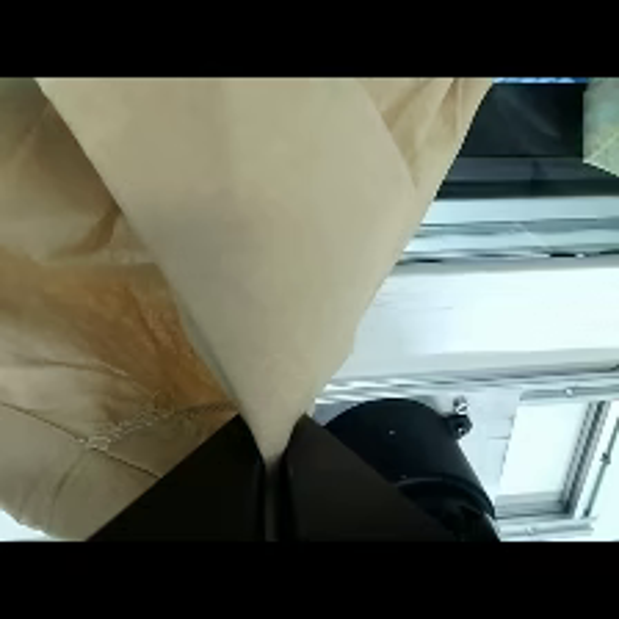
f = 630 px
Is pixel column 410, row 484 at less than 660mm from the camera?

Yes.

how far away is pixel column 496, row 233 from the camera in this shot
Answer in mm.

Somewhere near 382mm.

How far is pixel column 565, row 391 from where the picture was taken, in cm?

44.1cm from the camera.

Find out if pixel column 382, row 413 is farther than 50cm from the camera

No.

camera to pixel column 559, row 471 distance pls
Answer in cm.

It's roughly 48.6cm from the lens.

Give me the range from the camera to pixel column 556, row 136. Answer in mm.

Somewhere near 358mm.

